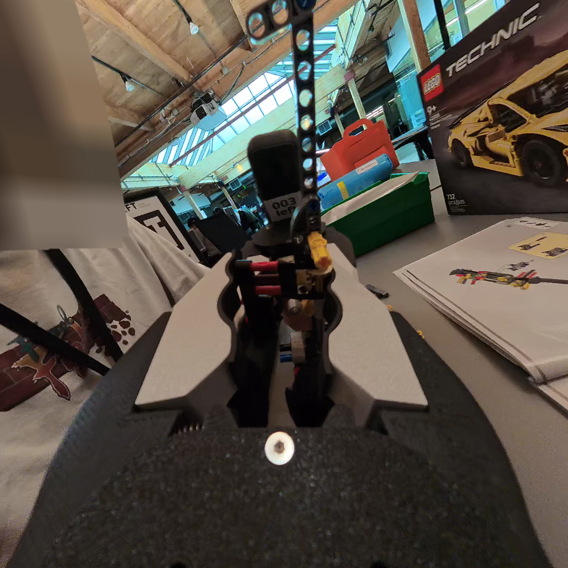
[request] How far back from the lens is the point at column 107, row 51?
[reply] Roughly 307.5 cm.
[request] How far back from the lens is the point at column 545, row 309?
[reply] Roughly 21.5 cm.
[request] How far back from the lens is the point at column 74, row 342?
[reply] Roughly 28.8 cm.
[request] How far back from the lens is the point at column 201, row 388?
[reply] Roughly 6.5 cm.
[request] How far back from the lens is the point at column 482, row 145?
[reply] Roughly 37.1 cm.
